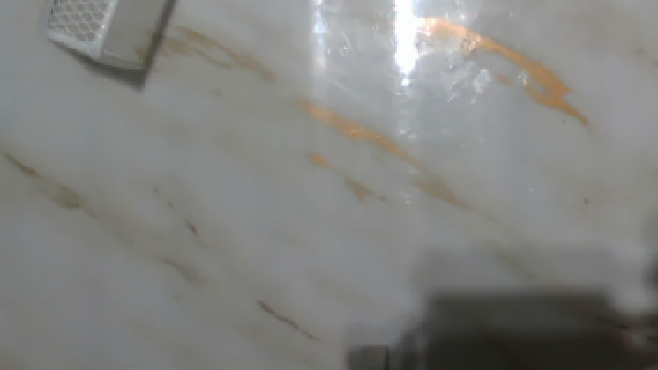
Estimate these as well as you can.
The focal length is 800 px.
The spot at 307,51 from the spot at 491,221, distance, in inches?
5.2 in
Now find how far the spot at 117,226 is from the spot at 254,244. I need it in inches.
2.9 in
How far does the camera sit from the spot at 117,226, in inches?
17.4 in
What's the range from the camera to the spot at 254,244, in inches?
17.1 in
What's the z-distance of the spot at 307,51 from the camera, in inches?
16.8 in
